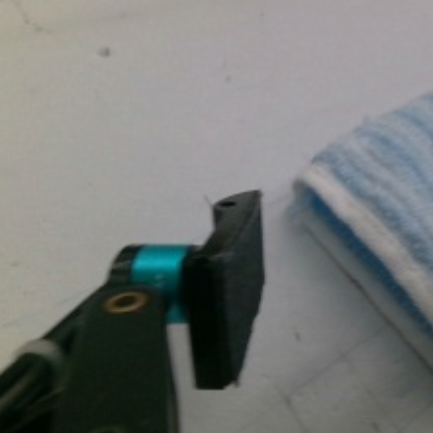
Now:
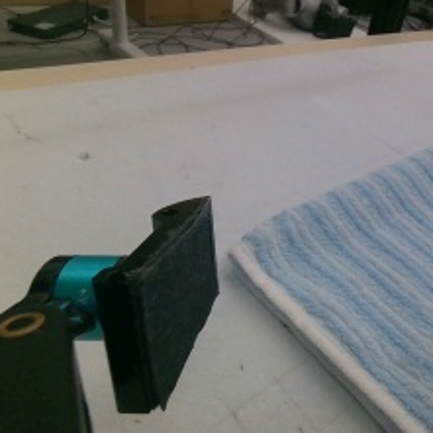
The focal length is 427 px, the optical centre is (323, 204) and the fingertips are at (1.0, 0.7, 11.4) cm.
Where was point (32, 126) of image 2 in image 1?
[43, 14]
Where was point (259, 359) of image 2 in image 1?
[321, 326]
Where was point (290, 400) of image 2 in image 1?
[362, 385]
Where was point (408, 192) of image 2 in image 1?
out of view
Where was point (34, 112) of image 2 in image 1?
out of view
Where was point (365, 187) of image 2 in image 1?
out of view
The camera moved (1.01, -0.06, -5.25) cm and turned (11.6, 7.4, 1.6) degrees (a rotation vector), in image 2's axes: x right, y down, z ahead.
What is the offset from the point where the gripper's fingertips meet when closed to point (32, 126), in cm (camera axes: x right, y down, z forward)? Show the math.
Match in image 1: (43, 14)
Lens distortion: small
Without the rotation = (43, 14) rotated by (-11.6, -7.4, -1.6) degrees = (-25, 106)
Parallax in x = -25 − 32 = -57 px
Pixels from centre = -25 − 323 = -348 px
Depth = (focal length × move right − pixels from centre × move ahead) ÷ parallax = (427 × 1.01 − (-348) × (-5.25)) ÷ (-57) = (431.27 − 1827) ÷ (-57) = -1395.73 ÷ (-57) = 24.5 cm
Right of the camera ≈ -16.9 cm
Down from the camera ≈ -4.5 cm
From the fingertips = (right, down, depth) − fingertips = (-16.9, -4.5, 24.5) − (1.0, 0.7, 11.4) = (-17.9, -5.2, 13.1) cm
Would the fingertips close on that exact spot? no
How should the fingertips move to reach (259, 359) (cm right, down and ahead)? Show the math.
Match in image 1: (321, 326)
Lens distortion: small
Without the rotation = (321, 326) rotated by (-11.6, -7.4, -1.6) degrees = (268, 429)
Parallax in y = 429 − 359 = 70 px
Pixels from centre = 429 − 204 = 225 px
Depth = (focal length × move down − pixels from centre × move ahead) ÷ parallax = (427 × (-0.06) − 225 × (-5.25)) ÷ 70 = (-25.62 − (-1181.25)) ÷ 70 = 1155.63 ÷ 70 = 16.5 cm
Right of the camera = (x − centre x) × depth ÷ focal length = (259 − 323) × 16.5 ÷ 427 = -2.5 cm
Down from the camera = (y − centre y) × depth ÷ focal length = (359 − 204) × 16.5 ÷ 427 = 6.0 cm
From the fingertips = (right, down, depth) − fingertips = (-2.5, 6.0, 16.5) − (1.0, 0.7, 11.4) = (-3.5, 5.3, 5.1) cm
Would the fingertips close on that exact spot? no
